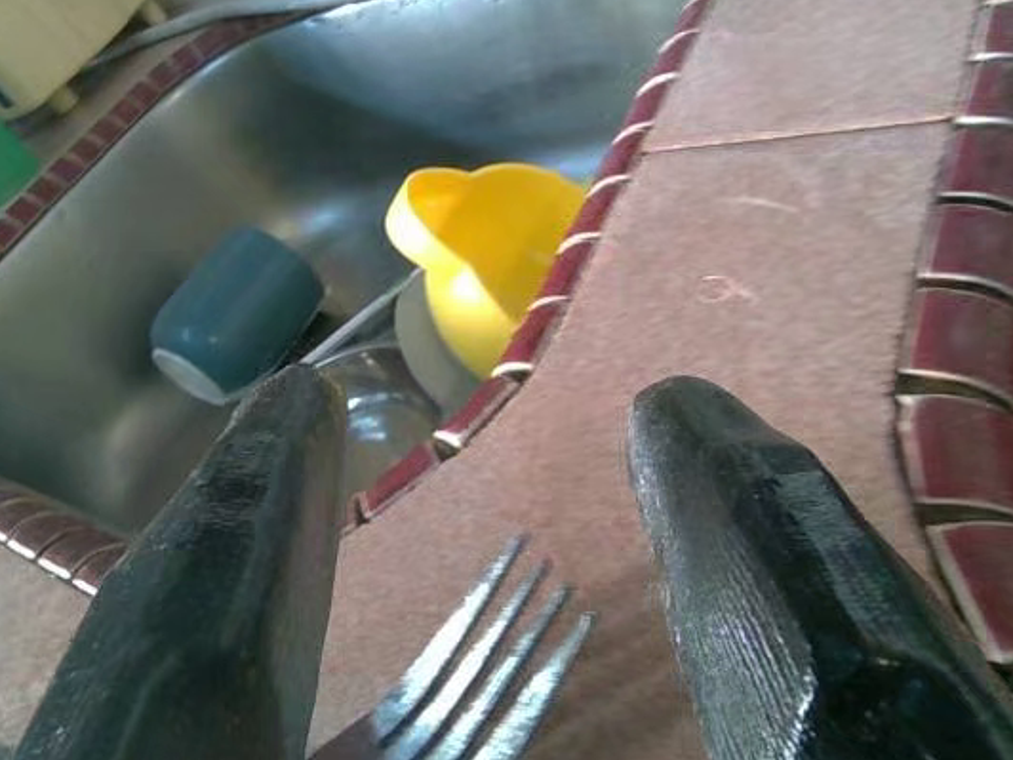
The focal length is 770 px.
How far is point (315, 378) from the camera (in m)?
0.10
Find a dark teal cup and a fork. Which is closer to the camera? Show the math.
Dark teal cup: at (250, 300), depth ~ 45.8 cm
Fork: at (427, 759), depth ~ 10.6 cm
Depths: 10.6 < 45.8
Answer: fork
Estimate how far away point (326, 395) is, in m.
0.10
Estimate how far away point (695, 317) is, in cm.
13.9
